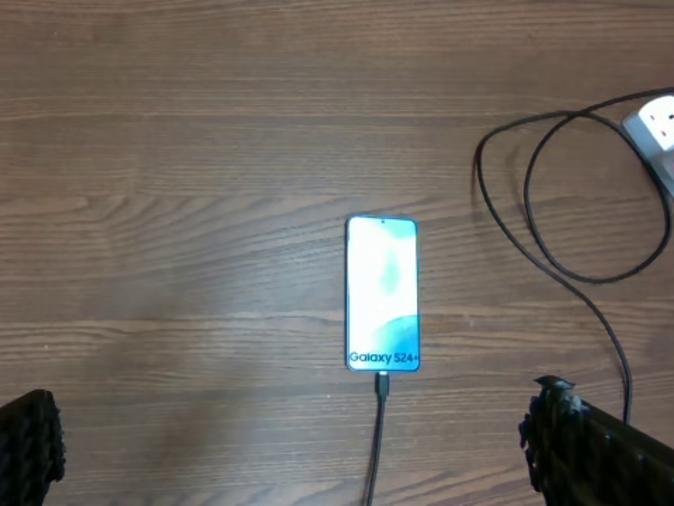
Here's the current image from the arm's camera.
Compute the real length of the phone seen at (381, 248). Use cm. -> 15.6 cm.
